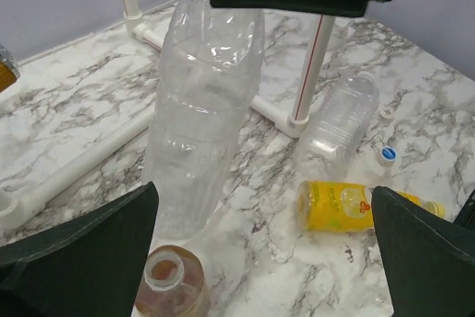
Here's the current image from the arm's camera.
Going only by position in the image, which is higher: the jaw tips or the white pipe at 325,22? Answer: The white pipe at 325,22.
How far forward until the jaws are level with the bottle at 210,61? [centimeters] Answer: About 7.2 centimeters.
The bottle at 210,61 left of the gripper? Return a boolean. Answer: True
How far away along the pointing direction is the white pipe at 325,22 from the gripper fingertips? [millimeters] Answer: About 308 millimeters.
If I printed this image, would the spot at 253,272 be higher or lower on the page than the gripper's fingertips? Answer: Lower.
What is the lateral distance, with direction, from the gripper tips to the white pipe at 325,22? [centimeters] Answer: Right 6.1 centimeters.
